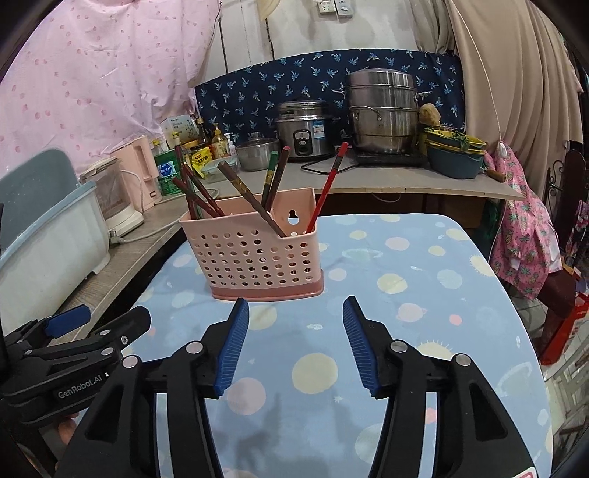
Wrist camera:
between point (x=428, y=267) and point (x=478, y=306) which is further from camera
point (x=428, y=267)
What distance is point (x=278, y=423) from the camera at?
around 184 mm
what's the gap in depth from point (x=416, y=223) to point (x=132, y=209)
around 94 mm
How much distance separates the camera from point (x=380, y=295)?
around 312 mm
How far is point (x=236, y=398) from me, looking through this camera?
around 212 mm
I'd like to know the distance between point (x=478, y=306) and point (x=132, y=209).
around 846 mm
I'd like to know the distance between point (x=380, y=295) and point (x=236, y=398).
around 238 mm
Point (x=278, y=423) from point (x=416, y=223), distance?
around 464 mm
